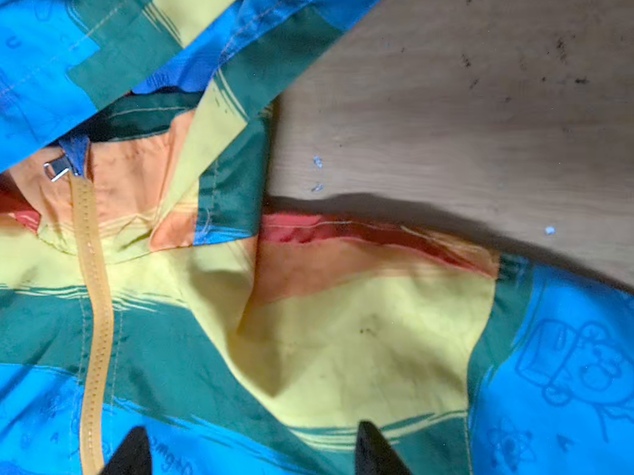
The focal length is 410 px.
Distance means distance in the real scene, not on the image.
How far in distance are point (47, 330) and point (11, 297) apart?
0.100ft

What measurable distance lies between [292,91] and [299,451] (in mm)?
153

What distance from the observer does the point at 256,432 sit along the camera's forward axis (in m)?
0.20

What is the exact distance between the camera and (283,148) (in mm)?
191

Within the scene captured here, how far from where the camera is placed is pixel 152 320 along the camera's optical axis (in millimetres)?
202

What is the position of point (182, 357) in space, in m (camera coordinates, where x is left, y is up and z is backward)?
(0.068, -0.056, -0.200)

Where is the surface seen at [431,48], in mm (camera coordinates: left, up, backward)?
(-44, 72, -175)

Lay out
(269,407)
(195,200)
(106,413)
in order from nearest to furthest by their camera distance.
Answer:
(269,407) < (195,200) < (106,413)

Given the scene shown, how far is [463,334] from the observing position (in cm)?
16.8

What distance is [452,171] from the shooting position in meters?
0.18

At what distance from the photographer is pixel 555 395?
0.17m

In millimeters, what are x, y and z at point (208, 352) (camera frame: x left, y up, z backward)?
(54, -52, -196)

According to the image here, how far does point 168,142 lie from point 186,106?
20 mm

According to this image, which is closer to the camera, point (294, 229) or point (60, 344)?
point (294, 229)

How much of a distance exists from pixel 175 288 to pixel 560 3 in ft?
0.62

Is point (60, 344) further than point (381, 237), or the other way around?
point (60, 344)

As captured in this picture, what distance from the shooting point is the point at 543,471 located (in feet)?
0.58

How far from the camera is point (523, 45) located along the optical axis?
0.554ft

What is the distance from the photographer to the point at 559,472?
0.18 metres

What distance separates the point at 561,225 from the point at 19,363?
11.61 inches

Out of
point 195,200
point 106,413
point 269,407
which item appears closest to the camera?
point 269,407

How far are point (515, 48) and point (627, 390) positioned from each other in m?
0.12

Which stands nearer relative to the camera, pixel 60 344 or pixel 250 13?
pixel 250 13
